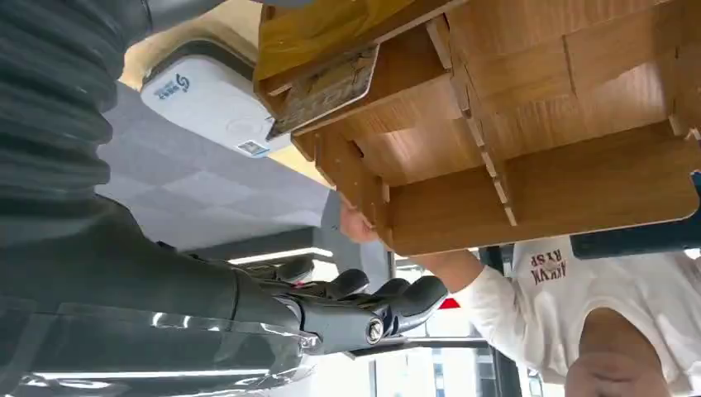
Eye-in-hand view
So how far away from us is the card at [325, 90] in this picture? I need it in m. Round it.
0.18 m
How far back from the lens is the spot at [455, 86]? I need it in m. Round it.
0.19 m
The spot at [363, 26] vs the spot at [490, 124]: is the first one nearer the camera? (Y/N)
Y
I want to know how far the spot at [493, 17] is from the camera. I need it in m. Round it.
0.19 m
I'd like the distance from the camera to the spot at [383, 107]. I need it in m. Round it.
0.25 m
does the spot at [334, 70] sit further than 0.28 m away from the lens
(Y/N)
N
